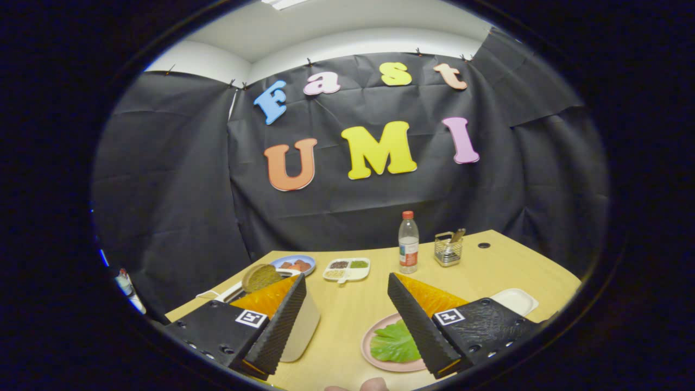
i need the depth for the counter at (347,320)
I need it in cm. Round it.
Looking through the camera, the counter at (347,320) is about 30 cm away.
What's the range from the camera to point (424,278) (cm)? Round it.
The depth of point (424,278) is 44 cm.
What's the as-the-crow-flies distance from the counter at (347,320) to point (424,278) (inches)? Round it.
The direct distance between the counter at (347,320) and point (424,278) works out to 11 in.
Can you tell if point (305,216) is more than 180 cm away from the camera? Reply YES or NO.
NO
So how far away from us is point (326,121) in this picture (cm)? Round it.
From where the picture was taken, point (326,121) is about 86 cm away.
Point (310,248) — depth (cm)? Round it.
Point (310,248) sits 90 cm from the camera.
